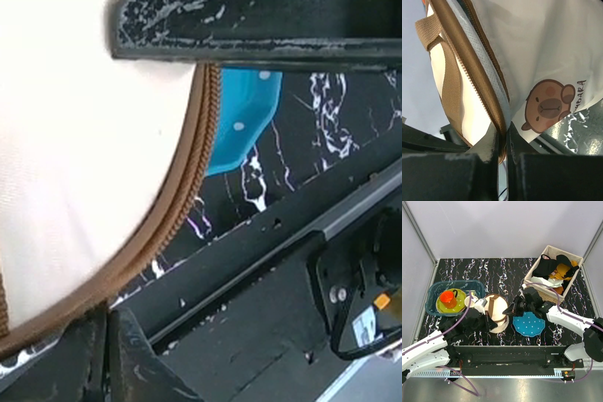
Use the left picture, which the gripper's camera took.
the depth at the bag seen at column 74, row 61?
130mm.
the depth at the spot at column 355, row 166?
517mm.
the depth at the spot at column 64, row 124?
127mm.
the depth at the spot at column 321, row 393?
463mm.
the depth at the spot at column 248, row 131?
381mm.
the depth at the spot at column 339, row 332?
470mm.
